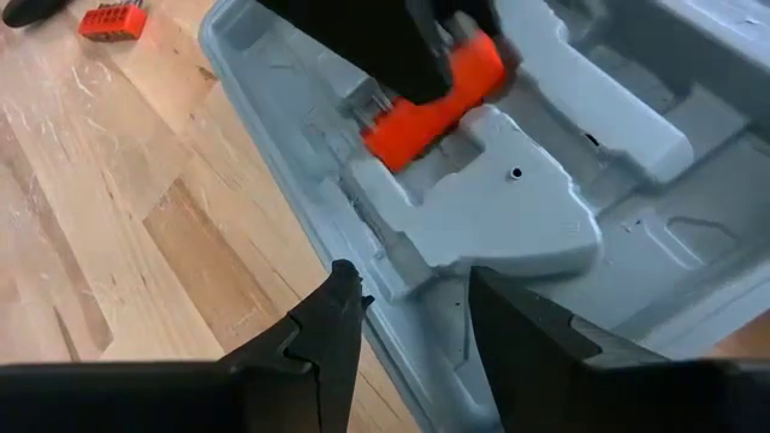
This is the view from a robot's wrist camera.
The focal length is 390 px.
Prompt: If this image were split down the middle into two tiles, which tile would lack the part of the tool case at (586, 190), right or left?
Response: left

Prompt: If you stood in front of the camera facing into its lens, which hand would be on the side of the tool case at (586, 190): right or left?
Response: left

